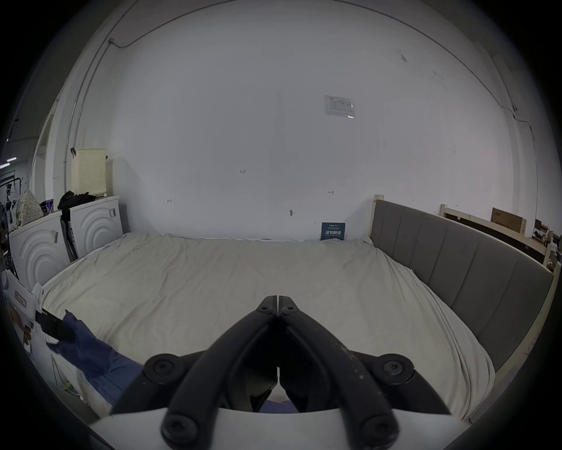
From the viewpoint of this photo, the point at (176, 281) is 22 inches away.
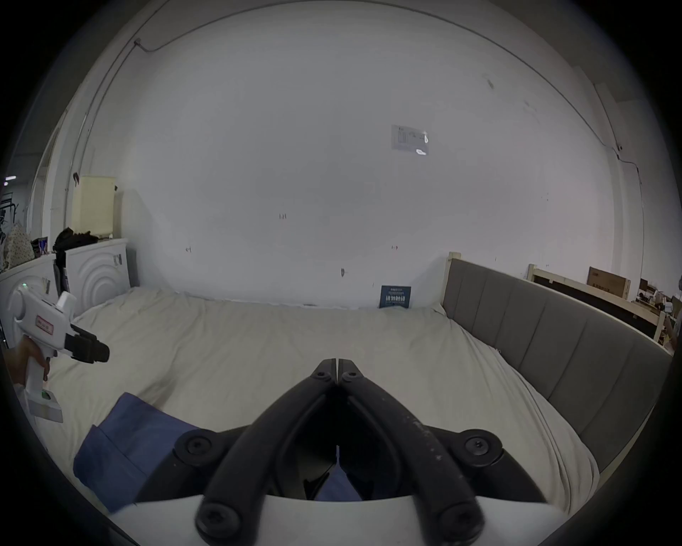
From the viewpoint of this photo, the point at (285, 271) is 42 inches away.
